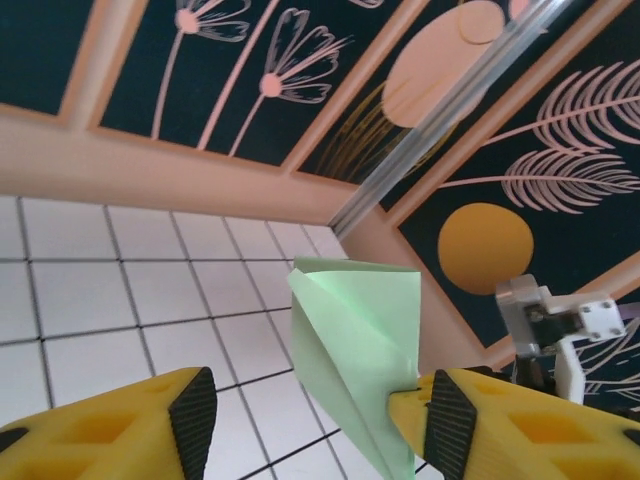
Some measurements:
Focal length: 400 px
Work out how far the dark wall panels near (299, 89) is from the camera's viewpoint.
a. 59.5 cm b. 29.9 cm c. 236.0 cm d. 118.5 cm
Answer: a. 59.5 cm
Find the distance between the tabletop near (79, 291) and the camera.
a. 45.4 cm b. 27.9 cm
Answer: a. 45.4 cm
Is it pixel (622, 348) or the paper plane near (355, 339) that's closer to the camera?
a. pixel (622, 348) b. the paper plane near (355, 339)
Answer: b. the paper plane near (355, 339)
